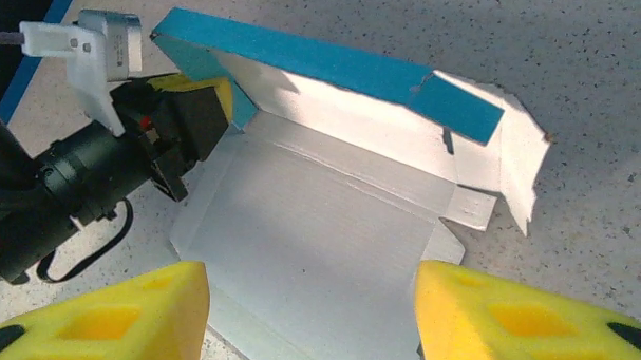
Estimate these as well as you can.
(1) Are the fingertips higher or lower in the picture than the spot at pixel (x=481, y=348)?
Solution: Higher
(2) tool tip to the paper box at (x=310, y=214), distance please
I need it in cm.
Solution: Roughly 24.0 cm
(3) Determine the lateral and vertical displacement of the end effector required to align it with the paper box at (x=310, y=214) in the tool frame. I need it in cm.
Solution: Right 0.3 cm, down 13.5 cm
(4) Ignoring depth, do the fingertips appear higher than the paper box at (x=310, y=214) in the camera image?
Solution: No
